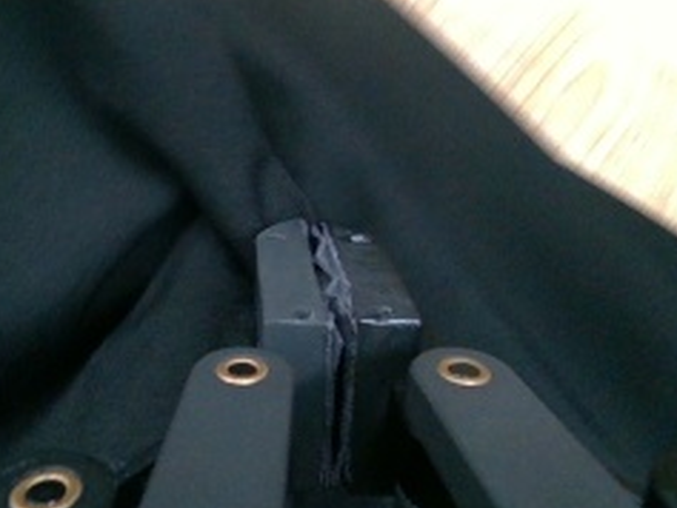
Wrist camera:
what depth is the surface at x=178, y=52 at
16.1 centimeters
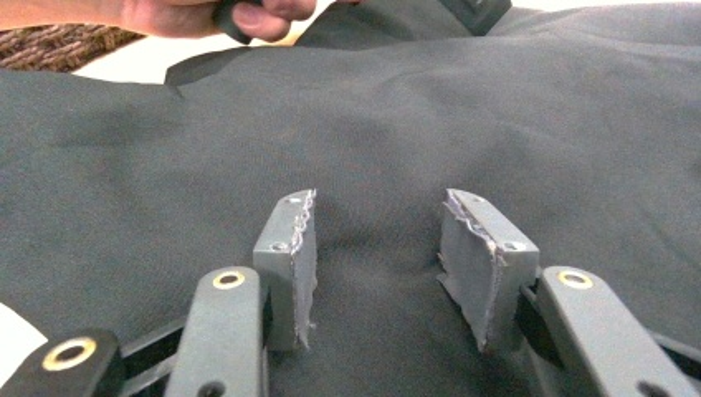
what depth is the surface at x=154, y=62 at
25.8 centimeters
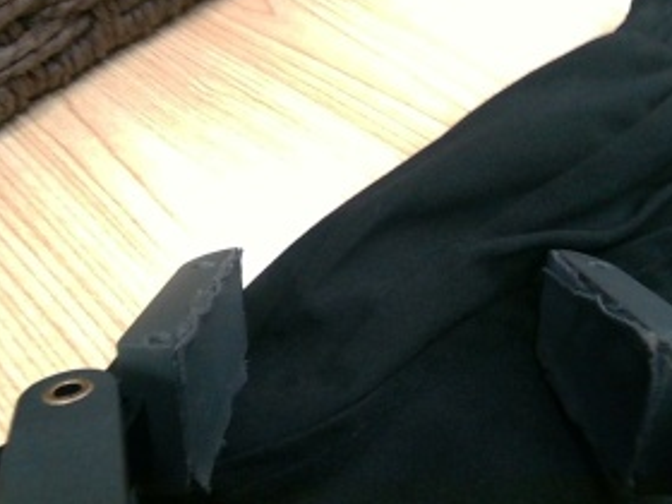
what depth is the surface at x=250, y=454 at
8.1 centimeters
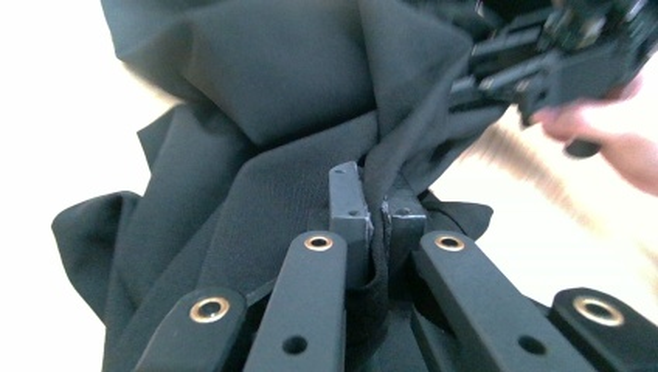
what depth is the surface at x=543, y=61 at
18.4 centimeters
